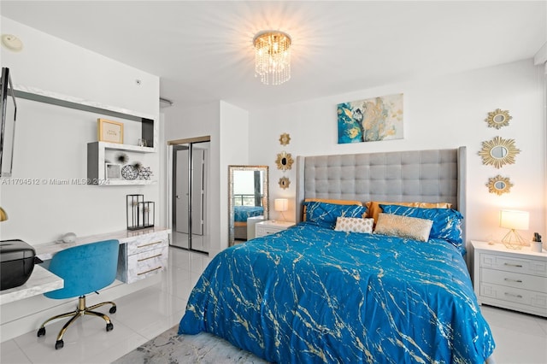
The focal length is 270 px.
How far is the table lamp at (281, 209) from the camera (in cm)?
436.7
